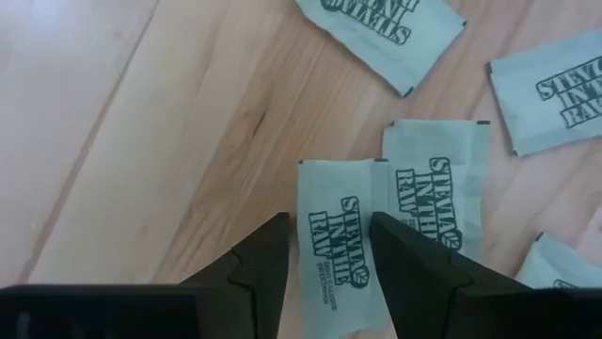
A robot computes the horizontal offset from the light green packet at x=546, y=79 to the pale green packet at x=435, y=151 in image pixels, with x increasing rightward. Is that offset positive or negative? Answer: negative
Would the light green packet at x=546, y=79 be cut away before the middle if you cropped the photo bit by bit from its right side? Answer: yes
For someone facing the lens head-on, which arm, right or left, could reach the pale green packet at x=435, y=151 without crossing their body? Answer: left
